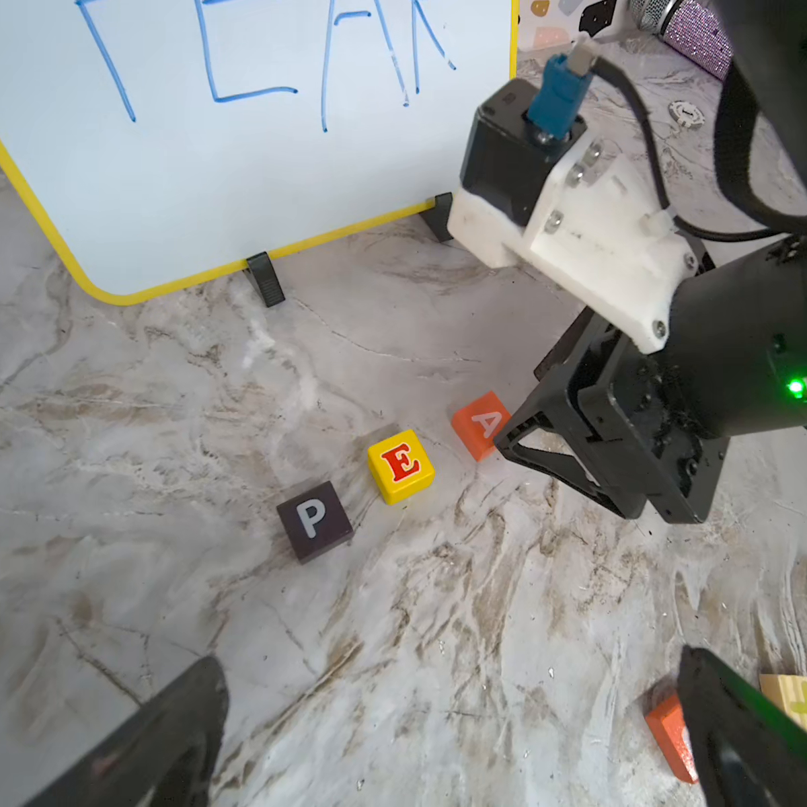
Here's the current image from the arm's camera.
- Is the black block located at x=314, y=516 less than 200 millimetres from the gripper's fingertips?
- yes
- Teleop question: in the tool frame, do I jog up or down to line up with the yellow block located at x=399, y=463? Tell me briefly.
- Go down.
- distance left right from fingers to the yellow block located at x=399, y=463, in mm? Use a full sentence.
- With respect to the gripper tips, the lateral displacement of the yellow block located at x=399, y=463 is 32 millimetres to the left.
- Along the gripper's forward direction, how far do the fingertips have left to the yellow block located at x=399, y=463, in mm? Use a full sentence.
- Along the tool axis, the yellow block located at x=399, y=463 sits beyond the tool tip by 150 millimetres.
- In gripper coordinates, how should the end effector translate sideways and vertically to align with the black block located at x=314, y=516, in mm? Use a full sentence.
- It's 74 millimetres to the left and 59 millimetres down in the gripper's frame.
